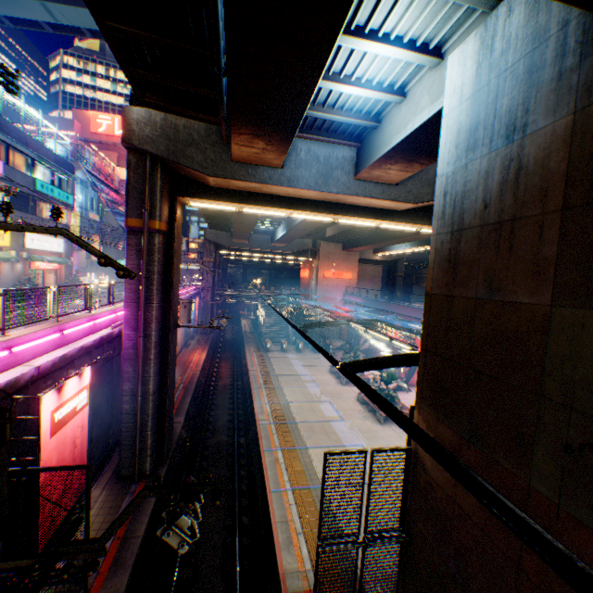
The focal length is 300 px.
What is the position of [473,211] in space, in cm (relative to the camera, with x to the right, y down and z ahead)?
(385, -184, 643)

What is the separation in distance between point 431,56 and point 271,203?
816cm

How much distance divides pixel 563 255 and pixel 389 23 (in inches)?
267

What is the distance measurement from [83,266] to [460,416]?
140 feet

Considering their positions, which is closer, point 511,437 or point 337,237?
point 511,437

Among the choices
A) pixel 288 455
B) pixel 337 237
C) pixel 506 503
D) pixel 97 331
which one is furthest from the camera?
pixel 337 237

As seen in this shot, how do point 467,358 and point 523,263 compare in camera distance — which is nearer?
point 523,263

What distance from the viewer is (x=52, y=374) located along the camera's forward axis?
9164 mm

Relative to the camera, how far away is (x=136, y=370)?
41.7ft

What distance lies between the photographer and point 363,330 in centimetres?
1488

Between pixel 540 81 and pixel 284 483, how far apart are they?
605 inches

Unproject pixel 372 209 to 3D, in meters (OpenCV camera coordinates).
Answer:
(3.91, -4.43, 15.17)

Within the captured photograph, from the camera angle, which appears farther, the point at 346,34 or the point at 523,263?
the point at 346,34

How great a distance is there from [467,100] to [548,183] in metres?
3.25

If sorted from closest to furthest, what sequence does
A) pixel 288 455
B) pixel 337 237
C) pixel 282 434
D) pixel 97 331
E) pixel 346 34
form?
pixel 346 34, pixel 97 331, pixel 288 455, pixel 282 434, pixel 337 237

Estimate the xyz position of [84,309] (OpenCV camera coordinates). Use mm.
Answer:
(-9088, 577, 12727)

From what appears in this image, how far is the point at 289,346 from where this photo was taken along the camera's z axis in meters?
39.9

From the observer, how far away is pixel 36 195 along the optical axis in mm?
24422

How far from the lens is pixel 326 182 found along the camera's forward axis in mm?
13125

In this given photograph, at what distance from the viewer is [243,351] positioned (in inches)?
1518

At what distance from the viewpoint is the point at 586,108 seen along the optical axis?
4434 millimetres

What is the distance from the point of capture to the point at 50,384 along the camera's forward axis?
9.09 metres

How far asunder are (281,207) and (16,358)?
10994 millimetres
